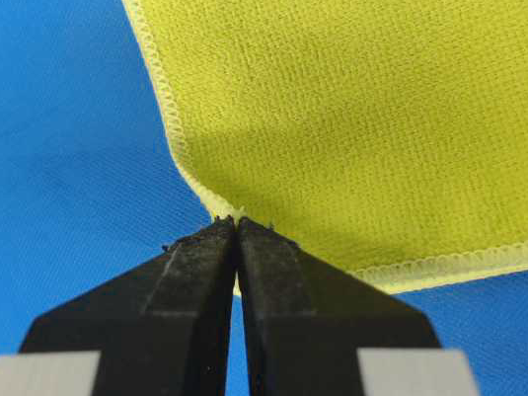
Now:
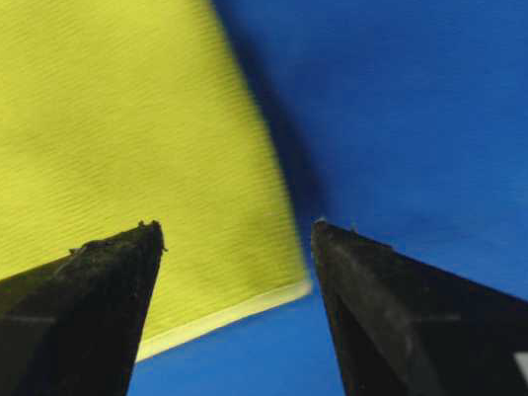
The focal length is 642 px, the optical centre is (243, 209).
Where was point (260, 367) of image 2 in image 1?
out of view
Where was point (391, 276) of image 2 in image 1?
on the gripper
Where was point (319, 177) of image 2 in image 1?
out of view
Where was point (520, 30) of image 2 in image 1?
out of view
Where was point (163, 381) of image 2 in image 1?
[477, 319]
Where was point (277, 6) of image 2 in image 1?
out of view
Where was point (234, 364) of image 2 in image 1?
out of view
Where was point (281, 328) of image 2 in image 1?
out of view
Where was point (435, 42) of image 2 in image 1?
out of view
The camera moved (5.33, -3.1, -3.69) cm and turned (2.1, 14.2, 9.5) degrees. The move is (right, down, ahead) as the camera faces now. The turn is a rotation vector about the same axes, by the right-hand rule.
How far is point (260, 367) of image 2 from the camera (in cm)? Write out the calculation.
Match in image 1: out of view, so can't triangulate
Depth by eye ~ 22.6 cm
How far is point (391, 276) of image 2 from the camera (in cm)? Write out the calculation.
Match in image 1: it moves with the camera, so can't triangulate
Depth by eye ~ 10.3 cm
